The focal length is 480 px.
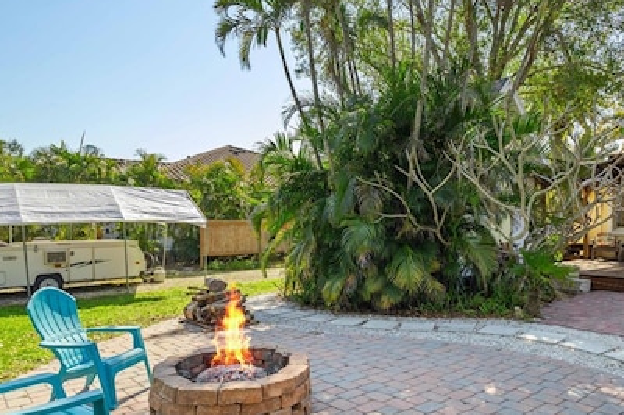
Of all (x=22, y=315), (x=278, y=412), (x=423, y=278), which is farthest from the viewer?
(x=22, y=315)

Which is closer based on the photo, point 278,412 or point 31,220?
point 278,412

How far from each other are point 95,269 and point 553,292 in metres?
11.0

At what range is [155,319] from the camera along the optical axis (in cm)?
877

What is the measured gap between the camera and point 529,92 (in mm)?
14399

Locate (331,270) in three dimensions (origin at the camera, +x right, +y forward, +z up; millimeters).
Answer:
(381, 8826, -1184)

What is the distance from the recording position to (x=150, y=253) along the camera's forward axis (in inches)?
672

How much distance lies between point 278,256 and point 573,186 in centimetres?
1342

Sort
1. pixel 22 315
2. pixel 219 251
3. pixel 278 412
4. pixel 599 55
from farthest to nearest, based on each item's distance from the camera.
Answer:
pixel 219 251 > pixel 599 55 > pixel 22 315 > pixel 278 412

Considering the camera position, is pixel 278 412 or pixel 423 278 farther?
pixel 423 278

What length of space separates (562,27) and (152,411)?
12.9 metres

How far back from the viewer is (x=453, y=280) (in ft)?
27.3

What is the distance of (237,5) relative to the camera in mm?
8985

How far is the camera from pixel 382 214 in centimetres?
821

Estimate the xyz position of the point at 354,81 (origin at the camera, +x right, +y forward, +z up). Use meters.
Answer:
(0.98, 10.68, 2.76)

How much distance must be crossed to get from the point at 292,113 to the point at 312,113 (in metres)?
0.57

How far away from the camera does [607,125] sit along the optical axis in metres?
6.73

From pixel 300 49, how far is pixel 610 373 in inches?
448

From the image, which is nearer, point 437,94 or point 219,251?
point 437,94

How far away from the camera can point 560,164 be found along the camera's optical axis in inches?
367

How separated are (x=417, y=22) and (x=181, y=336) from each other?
10.1 meters

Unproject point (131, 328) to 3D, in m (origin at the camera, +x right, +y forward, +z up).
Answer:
(-1.82, 4.95, -1.24)

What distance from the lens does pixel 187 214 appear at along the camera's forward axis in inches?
512
